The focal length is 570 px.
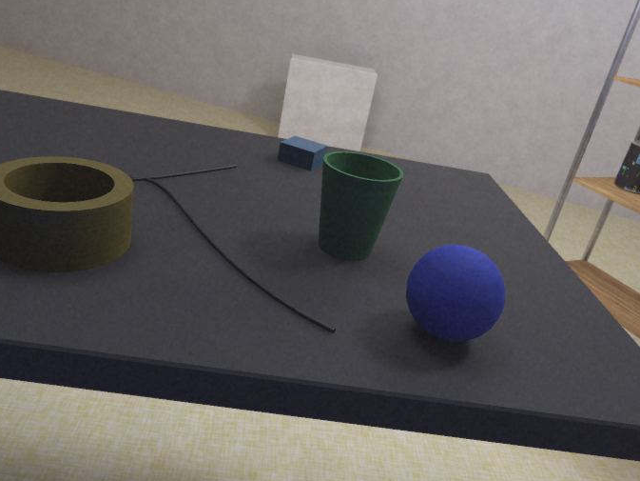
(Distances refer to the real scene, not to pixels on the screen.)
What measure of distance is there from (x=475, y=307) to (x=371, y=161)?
188 millimetres

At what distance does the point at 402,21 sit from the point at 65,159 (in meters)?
2.590

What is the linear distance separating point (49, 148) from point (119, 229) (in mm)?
245

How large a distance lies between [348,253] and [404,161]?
1.129 ft

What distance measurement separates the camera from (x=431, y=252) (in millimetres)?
403

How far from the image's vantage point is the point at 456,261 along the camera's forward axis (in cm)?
38.5

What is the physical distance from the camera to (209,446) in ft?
3.464

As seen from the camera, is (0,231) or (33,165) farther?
(33,165)

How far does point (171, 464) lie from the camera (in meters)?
1.004

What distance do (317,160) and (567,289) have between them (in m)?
0.319

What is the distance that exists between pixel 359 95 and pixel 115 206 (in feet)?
8.095

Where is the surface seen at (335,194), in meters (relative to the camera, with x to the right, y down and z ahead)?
(0.013, -0.038, 0.472)

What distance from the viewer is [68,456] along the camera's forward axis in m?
0.975

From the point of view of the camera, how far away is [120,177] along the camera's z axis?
1.464 feet

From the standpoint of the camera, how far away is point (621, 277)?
6.971ft

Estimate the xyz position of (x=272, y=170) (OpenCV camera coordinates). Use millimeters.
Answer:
(-56, -83, 670)

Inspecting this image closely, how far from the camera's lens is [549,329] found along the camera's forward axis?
1.508 feet

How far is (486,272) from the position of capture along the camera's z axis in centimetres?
38.4

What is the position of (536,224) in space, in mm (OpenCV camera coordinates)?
(931, -70, 2468)
